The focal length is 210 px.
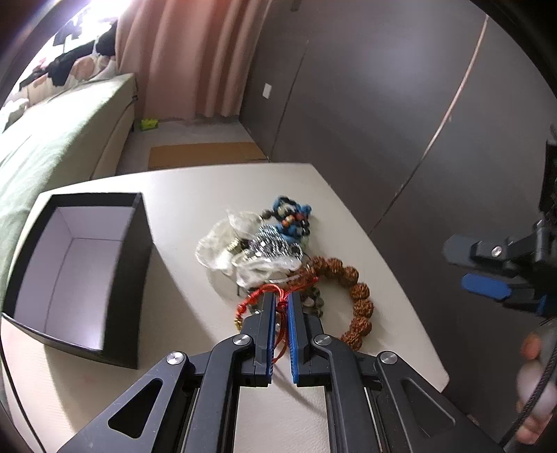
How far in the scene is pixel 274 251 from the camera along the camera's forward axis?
18.0cm

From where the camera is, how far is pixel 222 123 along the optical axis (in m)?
1.408

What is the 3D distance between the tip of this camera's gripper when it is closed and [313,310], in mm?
53

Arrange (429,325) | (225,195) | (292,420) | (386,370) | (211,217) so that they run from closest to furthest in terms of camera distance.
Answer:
(386,370) < (292,420) < (211,217) < (225,195) < (429,325)

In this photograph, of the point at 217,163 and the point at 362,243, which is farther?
the point at 217,163

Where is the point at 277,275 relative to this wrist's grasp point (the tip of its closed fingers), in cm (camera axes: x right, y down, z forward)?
(-0.2, -0.9, 3.6)

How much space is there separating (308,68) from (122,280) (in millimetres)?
1031

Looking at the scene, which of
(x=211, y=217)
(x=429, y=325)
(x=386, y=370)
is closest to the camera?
(x=386, y=370)

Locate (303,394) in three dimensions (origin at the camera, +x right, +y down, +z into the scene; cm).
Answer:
(1.7, 11.1, 12.6)

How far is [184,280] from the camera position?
0.162 metres

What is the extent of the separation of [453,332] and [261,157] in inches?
48.46

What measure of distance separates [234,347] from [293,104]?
1065 millimetres

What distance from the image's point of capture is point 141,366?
108 mm

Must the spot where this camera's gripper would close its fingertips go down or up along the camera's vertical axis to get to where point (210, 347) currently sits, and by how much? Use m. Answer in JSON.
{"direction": "down", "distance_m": 0.041}

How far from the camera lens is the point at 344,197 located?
729 mm

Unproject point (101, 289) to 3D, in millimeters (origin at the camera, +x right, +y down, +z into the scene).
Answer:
(-147, 39, 128)

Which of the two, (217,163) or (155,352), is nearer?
(155,352)

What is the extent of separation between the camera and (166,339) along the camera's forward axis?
128 millimetres

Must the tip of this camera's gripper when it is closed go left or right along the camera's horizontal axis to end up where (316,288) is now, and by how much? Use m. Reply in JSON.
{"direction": "right", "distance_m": 0.033}

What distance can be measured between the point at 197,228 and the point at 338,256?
0.482ft

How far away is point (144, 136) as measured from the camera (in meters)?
1.086

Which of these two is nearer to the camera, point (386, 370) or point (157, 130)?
point (386, 370)

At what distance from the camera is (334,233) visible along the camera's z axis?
0.240 metres

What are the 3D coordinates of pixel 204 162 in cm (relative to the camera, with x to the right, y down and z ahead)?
(-39.7, -41.5, 102.7)

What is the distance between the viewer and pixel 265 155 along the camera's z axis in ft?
3.980

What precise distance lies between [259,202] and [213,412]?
8.77 inches

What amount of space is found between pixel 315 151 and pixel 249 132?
0.764 m
